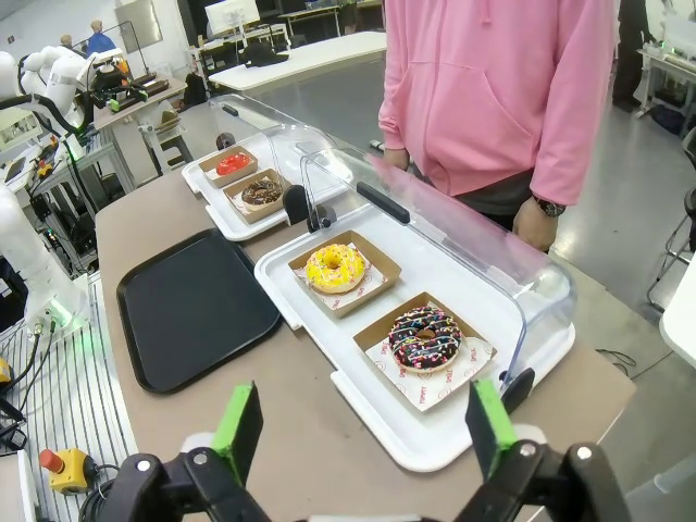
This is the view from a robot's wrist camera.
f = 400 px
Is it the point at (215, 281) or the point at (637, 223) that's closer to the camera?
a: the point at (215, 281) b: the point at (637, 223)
a
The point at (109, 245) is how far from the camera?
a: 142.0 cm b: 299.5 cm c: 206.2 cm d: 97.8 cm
d
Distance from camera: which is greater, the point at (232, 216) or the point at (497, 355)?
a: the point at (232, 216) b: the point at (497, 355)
a
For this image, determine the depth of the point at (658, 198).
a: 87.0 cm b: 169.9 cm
b
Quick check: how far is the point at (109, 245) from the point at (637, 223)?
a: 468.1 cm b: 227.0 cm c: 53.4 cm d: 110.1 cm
b
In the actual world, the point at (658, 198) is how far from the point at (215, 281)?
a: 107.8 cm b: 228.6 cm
b
